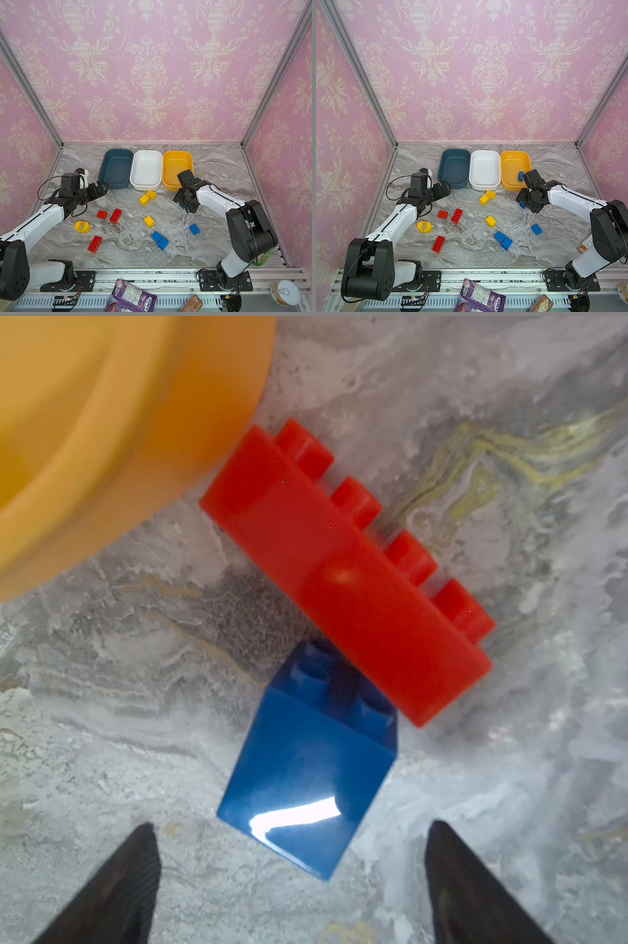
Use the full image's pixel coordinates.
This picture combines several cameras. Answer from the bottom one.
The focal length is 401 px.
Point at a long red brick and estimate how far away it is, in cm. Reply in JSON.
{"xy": [345, 572], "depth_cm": 8.1}
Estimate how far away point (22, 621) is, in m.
0.14
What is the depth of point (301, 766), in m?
0.10
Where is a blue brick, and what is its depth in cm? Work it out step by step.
Location: (308, 763)
Endpoints: (253, 721), (378, 789)
Span in the image = √((378 − 253)² + (789 − 721)²) = 142 px
Real span ≈ 3.2 cm
Depth = focal length × real span / span in the image = 401 × 3.2 / 142 = 9.0 cm
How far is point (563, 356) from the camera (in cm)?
8.7
